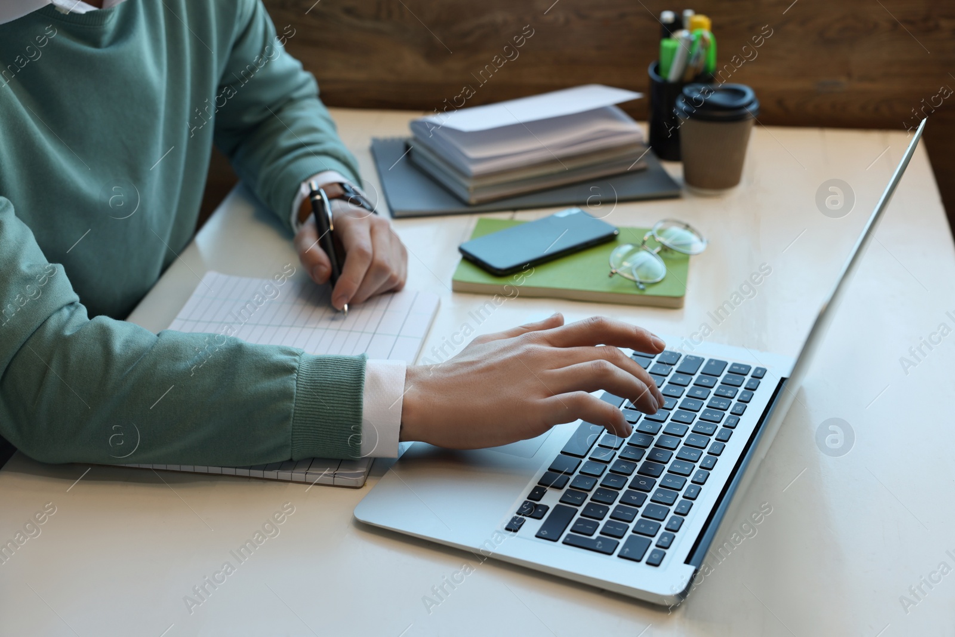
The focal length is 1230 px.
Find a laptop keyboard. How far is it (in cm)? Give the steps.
Position in the image: (644, 461)
Edge pixels: (554, 541), (743, 364)
Size in the image = √((743 - 554)² + (541 - 364)²) = 259 px
Real size ≈ 18.0 cm
Distance from the camera = focal length · real size / size in the image = 1230 · 18.0 / 259 = 85.5 cm
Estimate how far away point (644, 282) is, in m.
1.055
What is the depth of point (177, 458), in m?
0.869
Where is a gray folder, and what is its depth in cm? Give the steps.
Position in the image: (440, 200)
Edge pixels: (383, 183), (678, 192)
Size in the image = √((678 - 383)² + (192 - 183)²) = 295 px
Real size ≈ 29.3 cm
Distance from the camera = focal length · real size / size in the image = 1230 · 29.3 / 295 = 122.2 cm
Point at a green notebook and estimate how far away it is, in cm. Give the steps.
Position in the image: (576, 274)
Edge pixels: (458, 268), (685, 280)
Size in the image = √((685 - 458)² + (280 - 268)²) = 227 px
Real size ≈ 19.7 cm
Distance from the camera = focal length · real size / size in the image = 1230 · 19.7 / 227 = 106.7 cm
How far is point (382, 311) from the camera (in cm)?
103.5
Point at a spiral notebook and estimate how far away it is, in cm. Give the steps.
Position in the image: (313, 335)
Edge pixels: (126, 464), (430, 326)
Size in the image = √((430 - 126)² + (464 - 326)²) = 334 px
Real size ≈ 27.6 cm
Distance from the camera = focal length · real size / size in the image = 1230 · 27.6 / 334 = 101.6 cm
